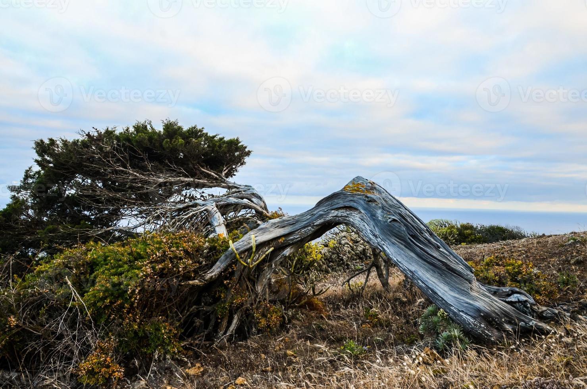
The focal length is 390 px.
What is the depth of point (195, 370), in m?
5.012
